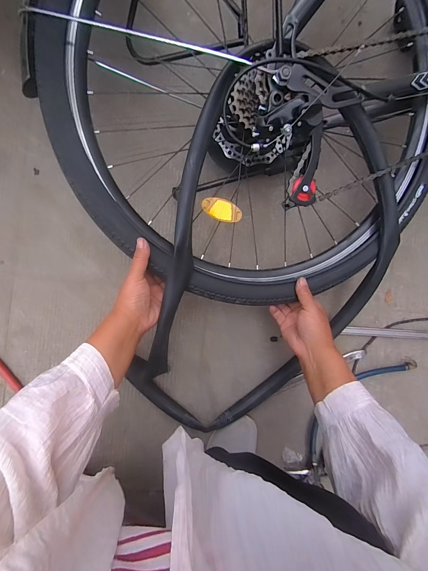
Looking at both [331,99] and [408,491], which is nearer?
[408,491]

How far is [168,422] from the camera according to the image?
1.847ft

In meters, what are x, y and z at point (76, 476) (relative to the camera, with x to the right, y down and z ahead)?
(-0.144, 0.200, 0.278)

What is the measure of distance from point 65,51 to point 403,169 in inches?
21.81

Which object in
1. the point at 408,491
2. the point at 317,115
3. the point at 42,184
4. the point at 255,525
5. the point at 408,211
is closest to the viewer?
the point at 255,525

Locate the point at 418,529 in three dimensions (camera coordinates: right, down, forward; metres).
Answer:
(0.177, 0.211, 0.230)

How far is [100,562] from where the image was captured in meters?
0.197

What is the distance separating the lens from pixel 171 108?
57.7cm

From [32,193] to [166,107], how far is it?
338 millimetres

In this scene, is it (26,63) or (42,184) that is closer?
(26,63)

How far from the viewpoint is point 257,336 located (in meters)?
0.578

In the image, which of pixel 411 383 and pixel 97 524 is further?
pixel 411 383

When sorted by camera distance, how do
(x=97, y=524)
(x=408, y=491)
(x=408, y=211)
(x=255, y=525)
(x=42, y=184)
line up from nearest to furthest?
1. (x=255, y=525)
2. (x=97, y=524)
3. (x=408, y=491)
4. (x=408, y=211)
5. (x=42, y=184)

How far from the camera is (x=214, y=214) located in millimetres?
440

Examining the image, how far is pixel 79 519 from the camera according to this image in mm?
215

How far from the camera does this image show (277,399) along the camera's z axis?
1.871 feet

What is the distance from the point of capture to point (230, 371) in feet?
1.884

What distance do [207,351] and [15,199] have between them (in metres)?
0.516

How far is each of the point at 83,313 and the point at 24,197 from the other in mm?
273

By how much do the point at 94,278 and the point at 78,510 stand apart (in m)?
0.425

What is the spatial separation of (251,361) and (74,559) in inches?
16.90

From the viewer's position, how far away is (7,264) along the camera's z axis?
557 millimetres

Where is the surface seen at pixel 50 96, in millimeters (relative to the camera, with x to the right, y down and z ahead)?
(-219, -252, 355)
